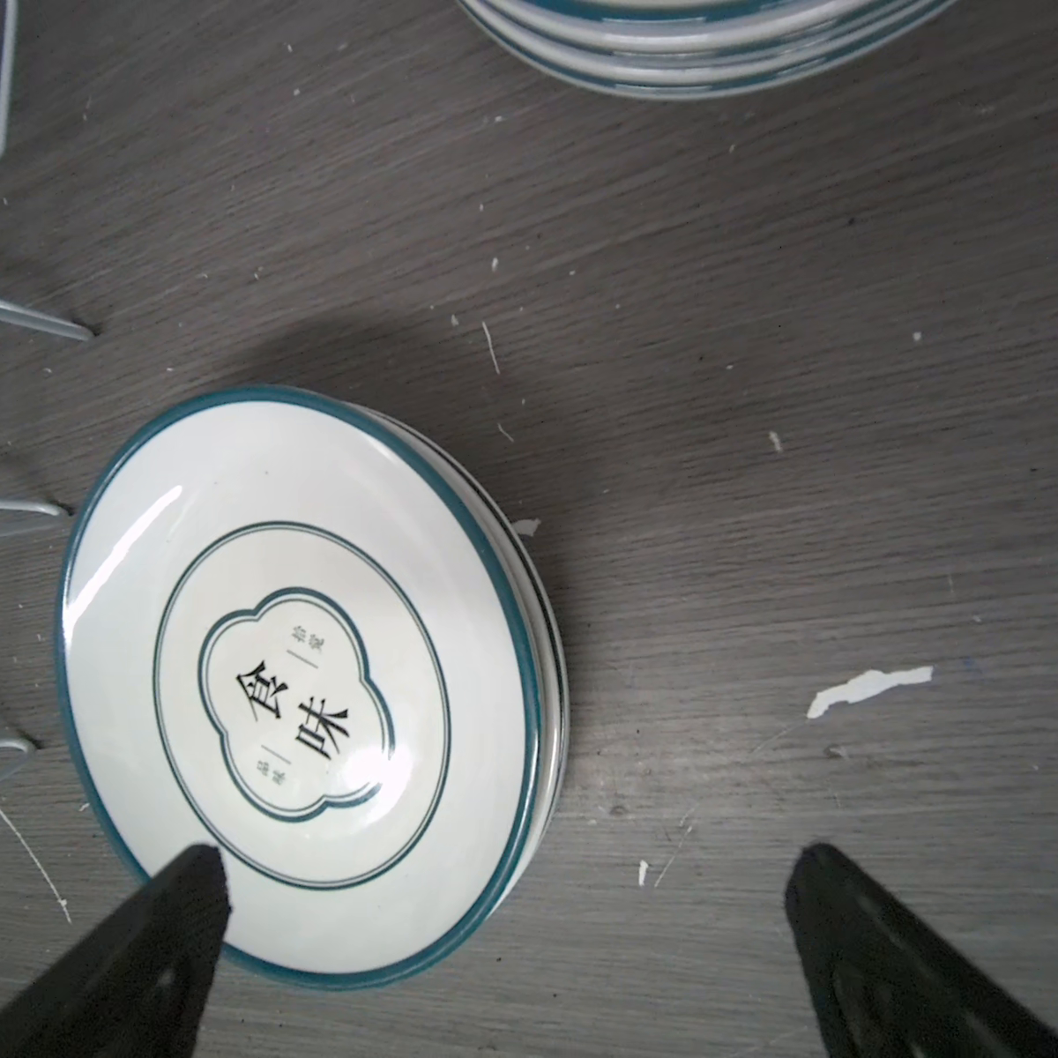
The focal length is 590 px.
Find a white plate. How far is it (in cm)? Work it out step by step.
Location: (300, 666)
Edge pixels: (88, 499), (520, 865)
Size in the image = sqrt((520 - 88)**2 + (865 - 499)**2) = 566 px
Physical size ~ 17.5 cm
Distance = focal length * physical size / size in the image = 590 * 17.5 / 566 = 18.2 cm
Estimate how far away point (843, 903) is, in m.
0.08
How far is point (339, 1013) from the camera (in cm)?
24.1
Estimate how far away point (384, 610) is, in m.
0.17
